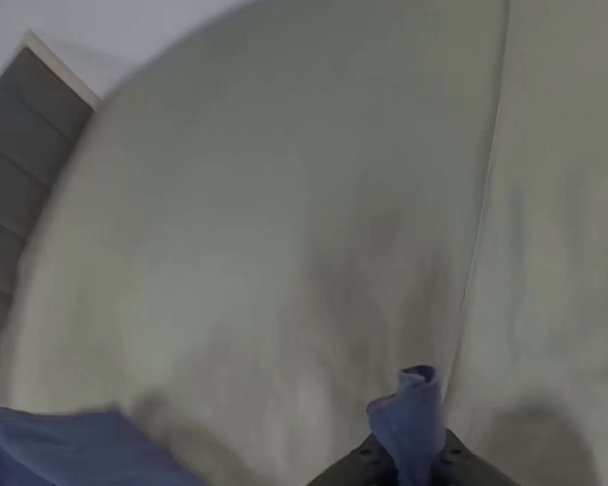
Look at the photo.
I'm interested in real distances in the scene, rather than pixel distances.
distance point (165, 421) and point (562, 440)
12 inches
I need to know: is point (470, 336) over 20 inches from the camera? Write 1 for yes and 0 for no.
0
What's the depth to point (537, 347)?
6 inches
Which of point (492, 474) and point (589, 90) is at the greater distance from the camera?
point (589, 90)
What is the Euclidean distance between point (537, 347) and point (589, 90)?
9 inches
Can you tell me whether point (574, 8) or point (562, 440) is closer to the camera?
point (562, 440)
